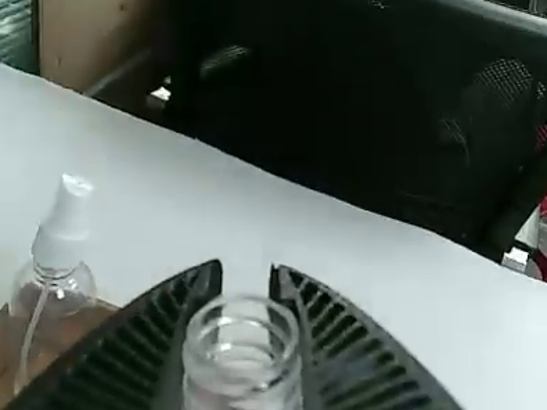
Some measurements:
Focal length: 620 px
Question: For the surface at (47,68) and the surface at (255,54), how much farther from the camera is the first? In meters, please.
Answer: Roughly 0.563 m.

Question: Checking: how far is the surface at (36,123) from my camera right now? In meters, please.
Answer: Approximately 0.542 m.

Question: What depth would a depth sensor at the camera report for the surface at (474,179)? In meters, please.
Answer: That's 0.645 m.

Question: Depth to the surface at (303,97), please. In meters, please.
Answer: Close to 0.642 m.

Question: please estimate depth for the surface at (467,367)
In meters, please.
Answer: Its depth is about 0.448 m.

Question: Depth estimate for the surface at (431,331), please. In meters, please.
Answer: It's 0.465 m away.

